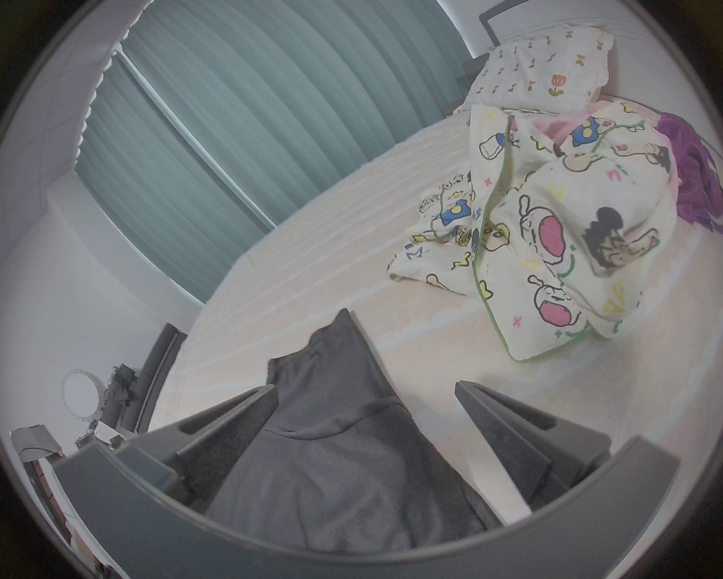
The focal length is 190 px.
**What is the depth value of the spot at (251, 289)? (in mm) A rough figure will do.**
Approximately 564 millimetres.

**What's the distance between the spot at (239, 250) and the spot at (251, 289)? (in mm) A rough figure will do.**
About 1314 millimetres.

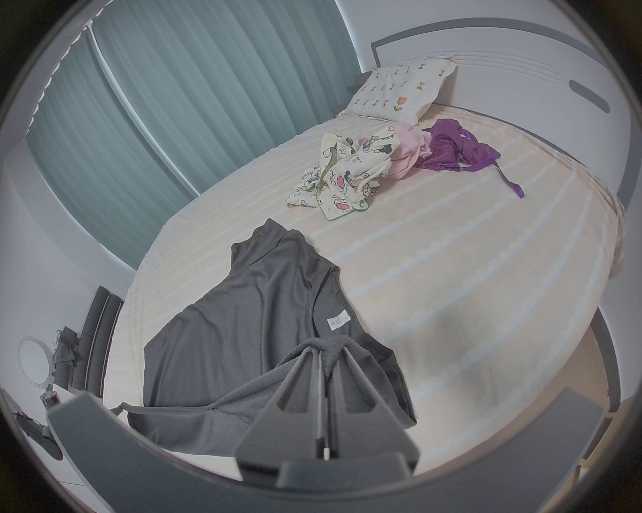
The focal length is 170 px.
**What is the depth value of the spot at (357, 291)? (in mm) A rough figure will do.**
Approximately 253 millimetres.

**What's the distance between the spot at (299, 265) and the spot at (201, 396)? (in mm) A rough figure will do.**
About 298 millimetres.

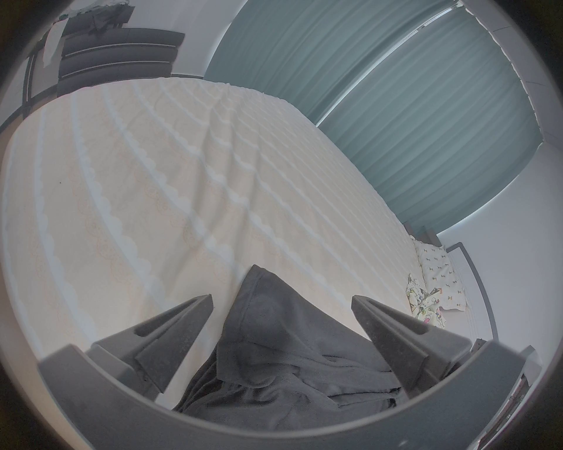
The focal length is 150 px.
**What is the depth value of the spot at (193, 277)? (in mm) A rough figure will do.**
Approximately 135 millimetres.

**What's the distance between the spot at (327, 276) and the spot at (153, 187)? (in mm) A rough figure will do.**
About 290 millimetres.

